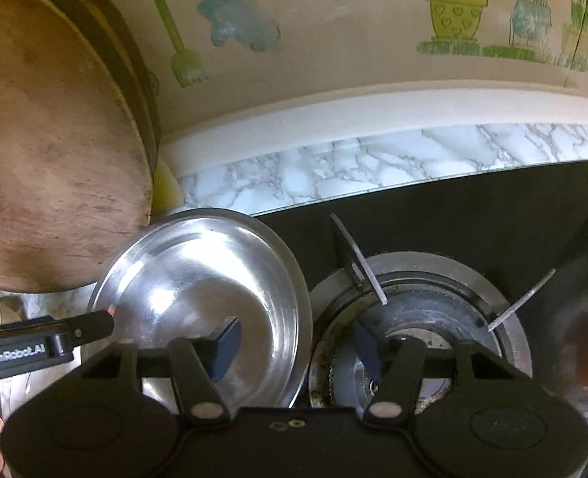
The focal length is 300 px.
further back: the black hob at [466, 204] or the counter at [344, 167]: the counter
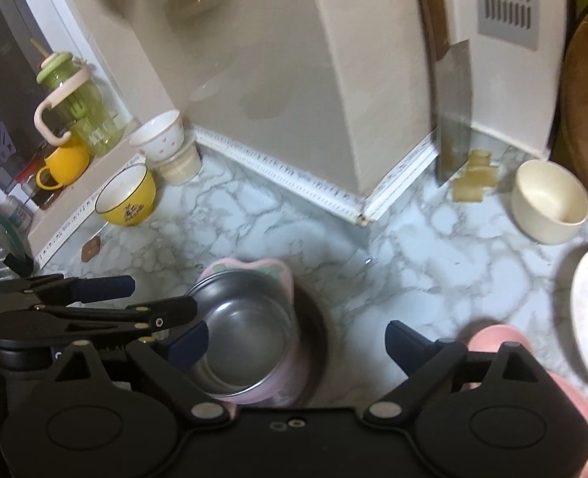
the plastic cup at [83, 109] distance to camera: 45 centimetres
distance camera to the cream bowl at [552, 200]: 31 centimetres
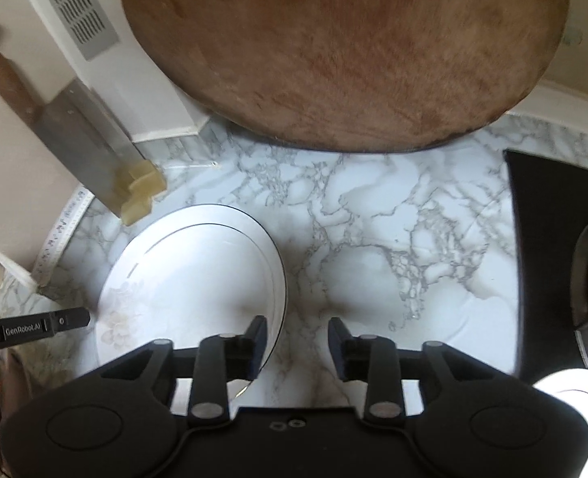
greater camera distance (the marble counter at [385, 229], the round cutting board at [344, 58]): the marble counter
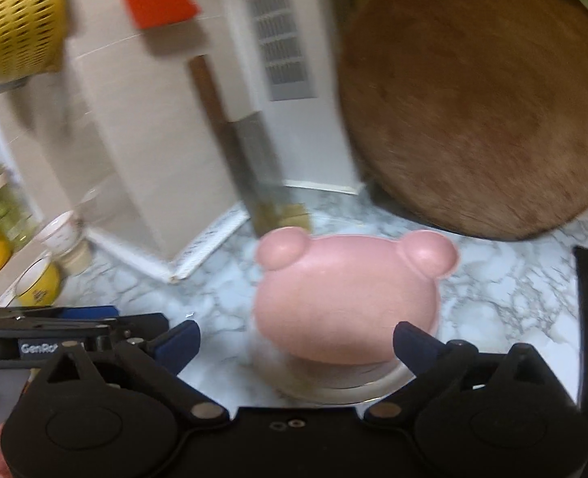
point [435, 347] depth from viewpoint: 9 centimetres
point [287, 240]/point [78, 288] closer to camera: point [287, 240]
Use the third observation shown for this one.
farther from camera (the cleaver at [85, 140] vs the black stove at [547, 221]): the cleaver
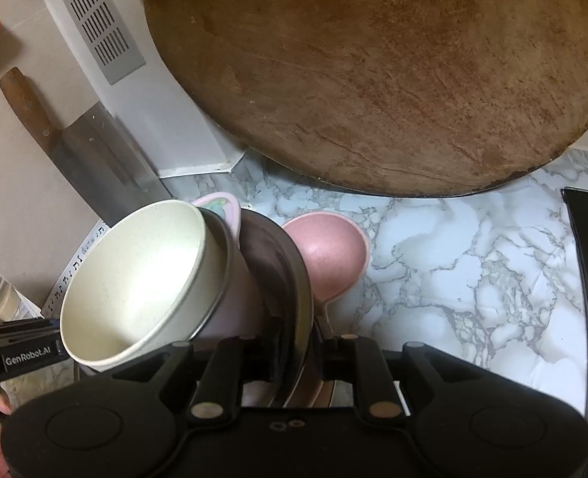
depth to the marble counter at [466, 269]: 21 centimetres
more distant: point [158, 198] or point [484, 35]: point [158, 198]
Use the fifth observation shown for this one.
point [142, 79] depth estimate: 26 centimetres
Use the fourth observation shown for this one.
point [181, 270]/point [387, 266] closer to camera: point [387, 266]
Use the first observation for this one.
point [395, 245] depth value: 25 centimetres
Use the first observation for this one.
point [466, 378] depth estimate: 6 centimetres
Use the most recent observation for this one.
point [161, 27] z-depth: 19 centimetres
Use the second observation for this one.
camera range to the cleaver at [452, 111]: 31 centimetres
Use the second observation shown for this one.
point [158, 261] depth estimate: 45 centimetres
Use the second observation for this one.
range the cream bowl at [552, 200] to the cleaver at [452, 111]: 20 centimetres
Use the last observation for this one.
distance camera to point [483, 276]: 20 centimetres
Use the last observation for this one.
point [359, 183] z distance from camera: 29 centimetres
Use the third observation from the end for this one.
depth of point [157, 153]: 39 centimetres
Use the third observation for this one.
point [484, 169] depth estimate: 27 centimetres
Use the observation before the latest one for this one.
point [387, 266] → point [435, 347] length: 25 centimetres
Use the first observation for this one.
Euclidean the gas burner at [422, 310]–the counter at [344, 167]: 18 centimetres
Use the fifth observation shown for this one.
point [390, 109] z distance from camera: 21 centimetres
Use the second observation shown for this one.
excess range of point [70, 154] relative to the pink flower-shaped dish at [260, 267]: 17 centimetres
